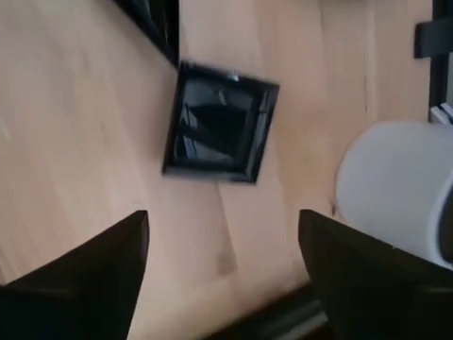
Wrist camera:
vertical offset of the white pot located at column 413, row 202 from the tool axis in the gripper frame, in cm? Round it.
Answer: Down 2 centimetres
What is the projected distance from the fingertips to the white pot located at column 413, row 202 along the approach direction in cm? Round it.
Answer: 7 centimetres
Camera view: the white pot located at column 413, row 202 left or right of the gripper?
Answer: Right
